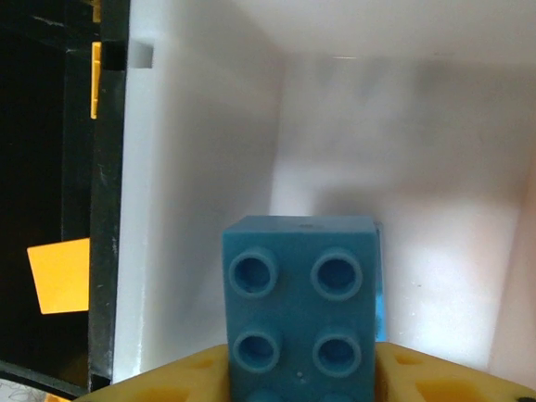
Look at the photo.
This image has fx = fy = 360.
To avoid the white tray at (x=204, y=185), the gripper should sidestep right.
To place the blue lego at (x=301, y=314) at the white tray at (x=204, y=185), the robot would have to move it horizontally to the left in the image.
Vertical direction in the photo, the white tray at (x=204, y=185) to the blue lego at (x=301, y=314): down.
Judged by distance to the camera, the white tray at (x=204, y=185) versus the blue lego at (x=301, y=314) is farther.
